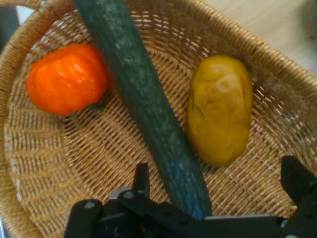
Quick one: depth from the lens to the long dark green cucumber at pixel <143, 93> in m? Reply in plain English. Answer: The range from the camera to the long dark green cucumber at pixel <143, 93> is 0.252 m.
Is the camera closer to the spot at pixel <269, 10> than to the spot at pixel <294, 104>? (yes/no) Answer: No.
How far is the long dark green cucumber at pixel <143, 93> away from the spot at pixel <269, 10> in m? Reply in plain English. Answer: The long dark green cucumber at pixel <143, 93> and the spot at pixel <269, 10> sit about 0.150 m from each other.
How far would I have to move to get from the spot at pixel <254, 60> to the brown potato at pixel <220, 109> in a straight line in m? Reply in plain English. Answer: Going straight from the spot at pixel <254, 60> to the brown potato at pixel <220, 109> covers 0.046 m.
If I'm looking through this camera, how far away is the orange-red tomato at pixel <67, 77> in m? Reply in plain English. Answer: The range from the camera to the orange-red tomato at pixel <67, 77> is 0.266 m.
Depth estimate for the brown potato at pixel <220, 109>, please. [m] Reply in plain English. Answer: The picture puts the brown potato at pixel <220, 109> at a depth of 0.232 m.
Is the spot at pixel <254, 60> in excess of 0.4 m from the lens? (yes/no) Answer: No.
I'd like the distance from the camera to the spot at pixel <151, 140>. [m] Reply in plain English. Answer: Looking through the camera, the spot at pixel <151, 140> is about 0.260 m away.
